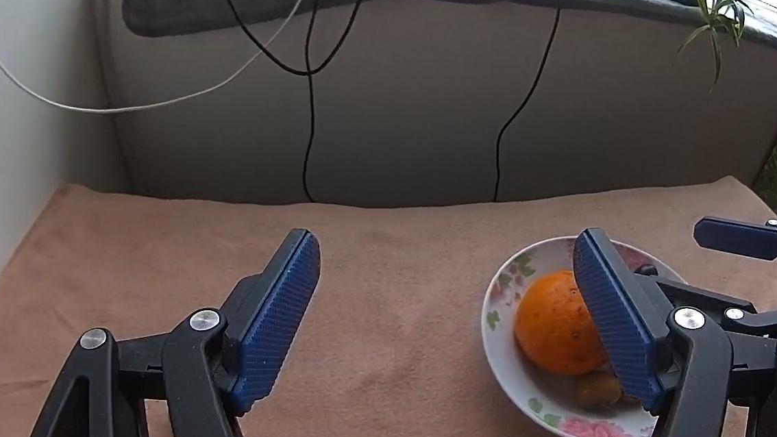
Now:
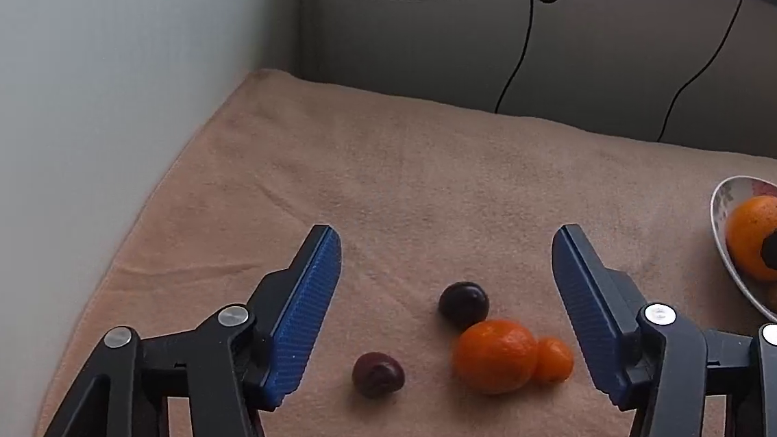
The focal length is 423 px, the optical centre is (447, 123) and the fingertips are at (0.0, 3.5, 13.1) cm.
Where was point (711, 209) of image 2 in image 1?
[489, 295]
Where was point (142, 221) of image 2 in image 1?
out of view
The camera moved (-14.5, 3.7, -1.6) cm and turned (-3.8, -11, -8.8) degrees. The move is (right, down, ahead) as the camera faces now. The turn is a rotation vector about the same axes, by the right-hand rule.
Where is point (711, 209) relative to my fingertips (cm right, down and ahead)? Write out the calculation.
Match in image 1: (489, 295)
Lens distortion: too large to triangulate
Estimated depth ~ 27.4 cm
Right of the camera ~ 20.3 cm
Down from the camera ~ 6.6 cm
From the fingertips = (right, down, depth) - fingertips = (20.3, 6.6, 27.4) - (0.0, 3.5, 13.1) = (20.3, 3.1, 14.3) cm
Between the fingers? no
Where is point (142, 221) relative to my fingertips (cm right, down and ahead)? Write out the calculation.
Match in image 1: out of view, so can't triangulate
Estimated depth ~ 20.4 cm
Right of the camera ~ -18.6 cm
Down from the camera ~ 6.0 cm
From the fingertips = (right, down, depth) - fingertips = (-18.6, 6.0, 20.4) - (0.0, 3.5, 13.1) = (-18.6, 2.5, 7.3) cm
Between the fingers? no
